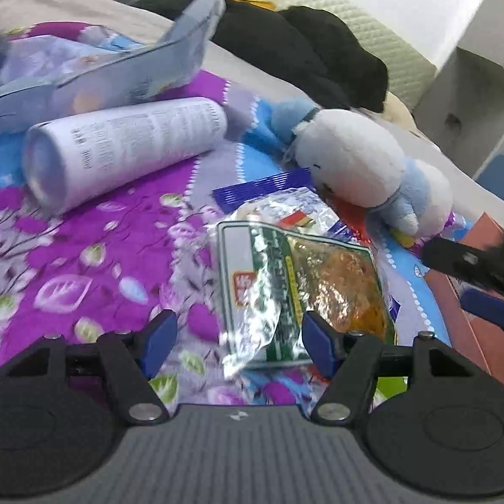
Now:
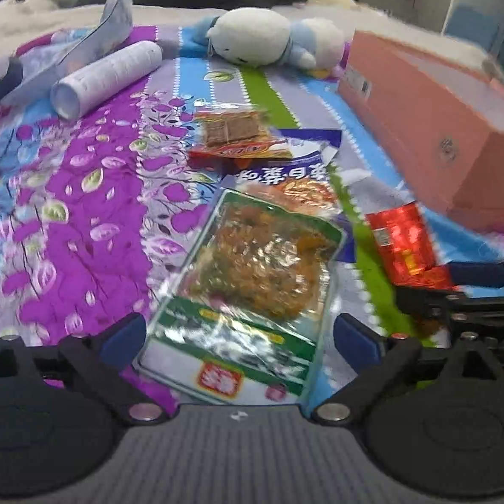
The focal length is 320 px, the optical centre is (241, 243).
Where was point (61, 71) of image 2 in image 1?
[61, 102]
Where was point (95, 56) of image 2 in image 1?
[129, 96]
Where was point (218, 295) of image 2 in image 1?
out of view
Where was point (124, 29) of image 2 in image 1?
[191, 68]
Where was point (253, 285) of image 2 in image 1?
out of view
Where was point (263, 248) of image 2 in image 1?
out of view
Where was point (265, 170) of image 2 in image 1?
hidden
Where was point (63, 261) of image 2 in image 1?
out of view
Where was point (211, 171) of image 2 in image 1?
hidden
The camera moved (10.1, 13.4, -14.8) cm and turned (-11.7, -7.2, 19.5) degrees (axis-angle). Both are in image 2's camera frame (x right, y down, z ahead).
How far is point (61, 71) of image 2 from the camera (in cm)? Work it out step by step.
In image 1: (61, 102)
Lens distortion: too large to triangulate
Depth: about 31.5 cm
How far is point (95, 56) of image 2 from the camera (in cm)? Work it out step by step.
In image 1: (129, 96)
Lens distortion: too large to triangulate
Depth: about 34.3 cm
